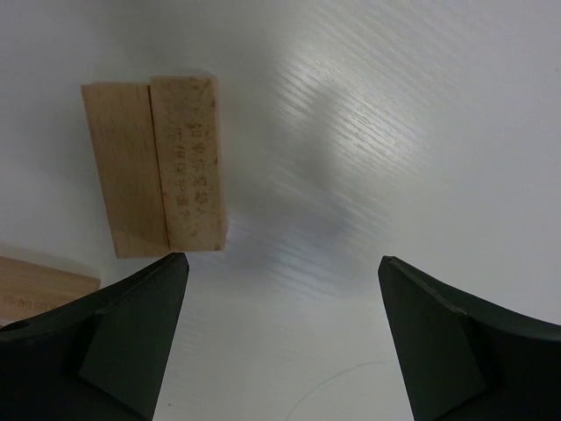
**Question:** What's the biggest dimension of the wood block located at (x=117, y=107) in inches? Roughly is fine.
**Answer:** 3

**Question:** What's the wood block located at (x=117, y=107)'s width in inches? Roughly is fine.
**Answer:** 1

